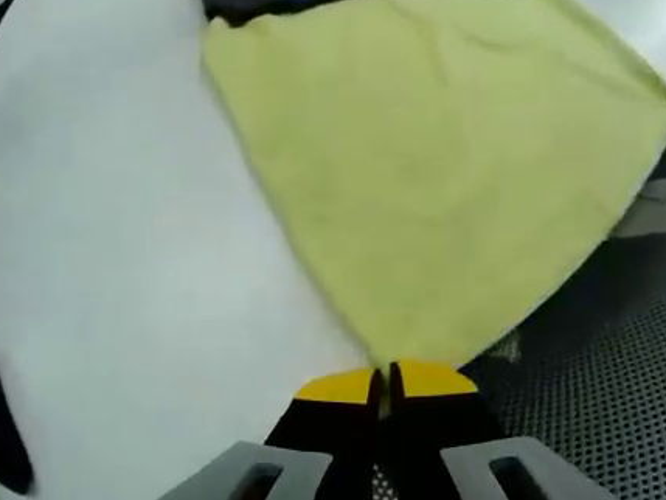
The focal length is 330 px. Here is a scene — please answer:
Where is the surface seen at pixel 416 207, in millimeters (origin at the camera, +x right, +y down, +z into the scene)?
(38, -19, 144)

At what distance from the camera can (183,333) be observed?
132mm

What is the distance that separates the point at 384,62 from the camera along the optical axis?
6.57 inches

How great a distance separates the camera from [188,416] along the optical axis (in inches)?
4.82

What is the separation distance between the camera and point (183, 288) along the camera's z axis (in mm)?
136

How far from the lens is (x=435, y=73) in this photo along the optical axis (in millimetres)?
165

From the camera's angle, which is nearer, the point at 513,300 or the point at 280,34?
the point at 513,300

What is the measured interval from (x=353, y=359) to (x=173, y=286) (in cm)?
8.5

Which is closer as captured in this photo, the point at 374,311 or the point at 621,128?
the point at 374,311

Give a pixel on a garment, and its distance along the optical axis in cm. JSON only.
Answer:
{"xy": [423, 137], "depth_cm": 15.4}

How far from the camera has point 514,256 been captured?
0.140 m

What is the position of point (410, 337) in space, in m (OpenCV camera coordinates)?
(0.032, 0.037, 0.133)

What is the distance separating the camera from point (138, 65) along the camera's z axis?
171mm

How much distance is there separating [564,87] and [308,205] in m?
0.195

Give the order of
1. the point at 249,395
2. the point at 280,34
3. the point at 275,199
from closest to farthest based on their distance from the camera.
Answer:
the point at 249,395 → the point at 275,199 → the point at 280,34

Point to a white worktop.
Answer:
(97, 246)

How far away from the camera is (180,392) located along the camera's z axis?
125 mm

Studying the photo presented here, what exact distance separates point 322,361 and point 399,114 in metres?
0.125

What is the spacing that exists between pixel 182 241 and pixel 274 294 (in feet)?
0.164
